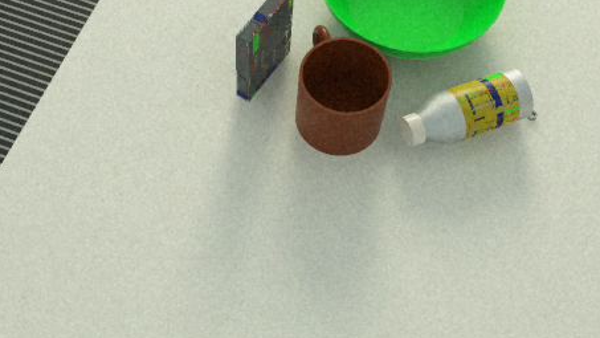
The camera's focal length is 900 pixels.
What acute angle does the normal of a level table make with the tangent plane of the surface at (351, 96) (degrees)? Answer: 90
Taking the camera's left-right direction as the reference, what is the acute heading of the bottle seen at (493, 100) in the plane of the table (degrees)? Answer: 23
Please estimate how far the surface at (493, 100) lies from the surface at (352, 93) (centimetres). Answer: 14.1
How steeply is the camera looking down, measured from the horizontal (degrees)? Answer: 62
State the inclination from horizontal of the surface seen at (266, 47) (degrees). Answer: 90
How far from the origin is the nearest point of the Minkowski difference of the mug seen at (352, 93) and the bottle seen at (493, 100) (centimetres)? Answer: 1.6
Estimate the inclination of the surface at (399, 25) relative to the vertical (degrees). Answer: 90
